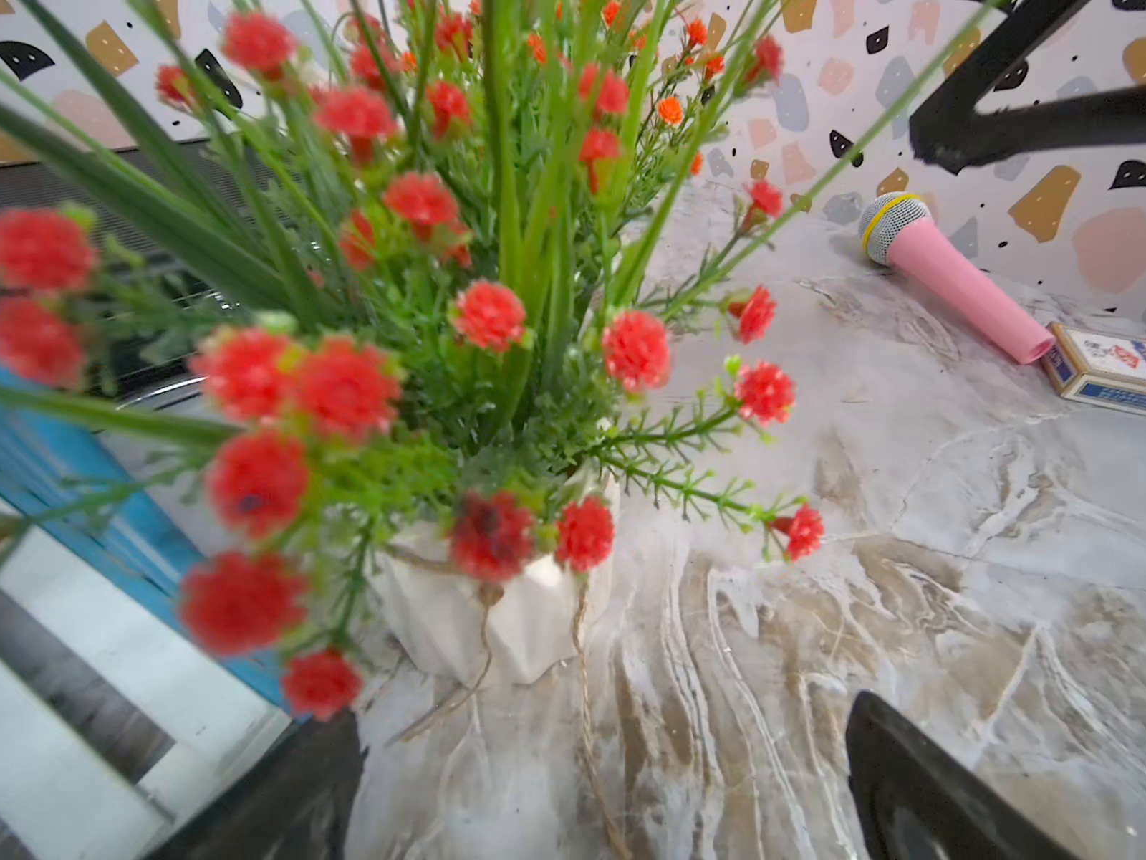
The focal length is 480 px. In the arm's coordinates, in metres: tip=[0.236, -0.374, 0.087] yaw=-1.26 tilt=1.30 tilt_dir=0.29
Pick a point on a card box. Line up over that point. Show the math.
Card box: at (1144, 380)
Going straight down, the gripper lands at: (587, 817)
Error right in the picture ≈ 0.331 m
Error up in the picture ≈ 0.203 m
Picture right, in the arm's axes = (cos(yaw), sin(yaw)) = (cos(-1.26), sin(-1.26)) = (0.306, -0.952)
Picture up, in the arm's axes = (-sin(yaw), cos(yaw)) = (0.952, 0.306)
Move = error right × picture right + error up × picture up = 0.331 × (0.306, -0.952) + 0.203 × (0.952, 0.306) = (0.295, -0.253) m
Goal = tip + move = (0.236, -0.374) + (0.295, -0.253) = (0.531, -0.627) m
Length of the move = √(0.295² + (-0.253)²) = 0.389 m
Lined up to begin with (within 0.02 m)? 0.389 ≥ 0.02, so no
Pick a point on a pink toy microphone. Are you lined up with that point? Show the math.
Pink toy microphone: at (950, 284)
Going straight down, the gripper lands at: (587, 817)
Error right in the picture ≈ 0.264 m
Error up in the picture ≈ 0.304 m
Picture right, in the arm's axes = (cos(yaw), sin(yaw)) = (cos(-1.26), sin(-1.26)) = (0.306, -0.952)
Picture up, in the arm's axes = (-sin(yaw), cos(yaw)) = (0.952, 0.306)
Move = error right × picture right + error up × picture up = 0.264 × (0.306, -0.952) + 0.304 × (0.952, 0.306) = (0.370, -0.158) m
Goal = tip + move = (0.236, -0.374) + (0.370, -0.158) = (0.606, -0.532) m
Length of the move = √(0.370² + (-0.158)²) = 0.402 m
Lined up (within 0.02 m)? 0.402 ≥ 0.02, so no
